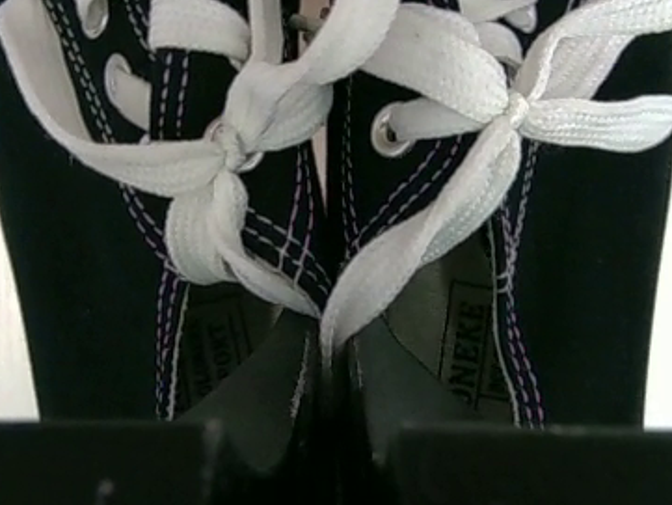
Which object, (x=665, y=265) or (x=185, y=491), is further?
(x=665, y=265)

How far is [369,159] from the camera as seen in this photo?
132 millimetres

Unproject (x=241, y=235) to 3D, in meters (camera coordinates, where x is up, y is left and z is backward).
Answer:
(0.003, 0.017, -0.130)

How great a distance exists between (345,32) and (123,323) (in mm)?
74

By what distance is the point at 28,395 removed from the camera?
0.956ft

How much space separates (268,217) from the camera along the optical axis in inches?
5.13

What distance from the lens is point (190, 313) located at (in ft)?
0.463

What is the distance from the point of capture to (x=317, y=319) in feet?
0.410

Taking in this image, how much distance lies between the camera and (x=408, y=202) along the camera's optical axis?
0.131m

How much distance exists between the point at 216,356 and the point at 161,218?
0.028 m

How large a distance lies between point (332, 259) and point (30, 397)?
0.204 m

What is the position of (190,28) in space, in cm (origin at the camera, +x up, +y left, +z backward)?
(4.2, 2.7, -13.4)

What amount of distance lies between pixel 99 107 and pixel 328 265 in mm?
56

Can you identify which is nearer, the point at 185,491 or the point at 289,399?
the point at 185,491

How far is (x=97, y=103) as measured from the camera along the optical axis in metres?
0.145

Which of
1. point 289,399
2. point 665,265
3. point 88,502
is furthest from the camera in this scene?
point 665,265

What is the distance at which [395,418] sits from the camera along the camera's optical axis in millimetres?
83

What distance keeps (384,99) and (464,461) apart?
10.4 centimetres

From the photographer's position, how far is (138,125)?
144 mm

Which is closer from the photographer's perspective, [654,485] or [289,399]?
[654,485]

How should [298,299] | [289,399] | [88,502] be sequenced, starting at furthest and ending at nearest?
[298,299], [289,399], [88,502]

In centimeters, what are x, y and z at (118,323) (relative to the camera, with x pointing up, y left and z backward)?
(-1.4, 4.3, -14.6)

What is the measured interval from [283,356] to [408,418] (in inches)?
1.07
